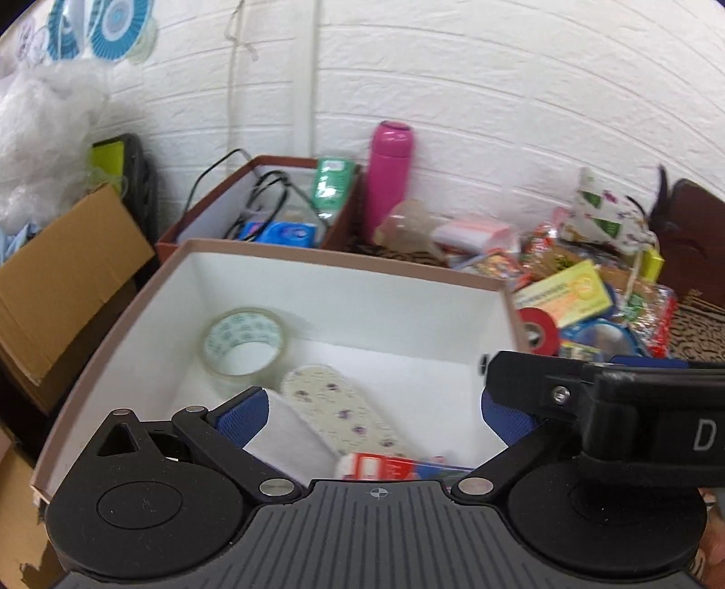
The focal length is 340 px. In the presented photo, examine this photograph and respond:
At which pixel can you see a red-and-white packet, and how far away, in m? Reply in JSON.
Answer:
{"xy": [393, 467], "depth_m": 0.231}

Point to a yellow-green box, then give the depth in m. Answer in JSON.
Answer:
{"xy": [564, 294], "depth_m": 0.380}

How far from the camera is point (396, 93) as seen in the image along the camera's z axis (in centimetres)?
44.2

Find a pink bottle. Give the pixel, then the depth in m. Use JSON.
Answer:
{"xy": [389, 177], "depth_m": 0.476}

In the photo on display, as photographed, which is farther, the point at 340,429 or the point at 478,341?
the point at 478,341

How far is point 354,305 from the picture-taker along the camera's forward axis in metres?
0.324

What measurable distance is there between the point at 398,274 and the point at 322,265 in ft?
0.221

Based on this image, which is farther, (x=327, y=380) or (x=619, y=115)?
(x=619, y=115)

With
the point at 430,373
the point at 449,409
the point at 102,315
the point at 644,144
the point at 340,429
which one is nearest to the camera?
the point at 340,429

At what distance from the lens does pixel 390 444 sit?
0.262 meters

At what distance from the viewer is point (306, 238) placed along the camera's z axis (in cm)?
41.5

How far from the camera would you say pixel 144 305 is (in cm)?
23.6

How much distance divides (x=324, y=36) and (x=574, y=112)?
40.6 centimetres

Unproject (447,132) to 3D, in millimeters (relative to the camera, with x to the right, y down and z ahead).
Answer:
(111, -273, 470)

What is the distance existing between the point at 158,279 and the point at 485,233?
0.403 m

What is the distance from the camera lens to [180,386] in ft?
0.978

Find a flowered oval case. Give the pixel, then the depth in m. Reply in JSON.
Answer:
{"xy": [335, 408], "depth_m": 0.273}

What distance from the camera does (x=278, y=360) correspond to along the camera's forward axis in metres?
0.293

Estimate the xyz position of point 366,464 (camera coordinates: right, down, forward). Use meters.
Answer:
(-0.008, 0.114, 0.228)

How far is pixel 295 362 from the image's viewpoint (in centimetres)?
34.6

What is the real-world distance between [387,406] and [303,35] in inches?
21.12

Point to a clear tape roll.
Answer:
(244, 346)

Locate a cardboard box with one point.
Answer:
[59, 280]
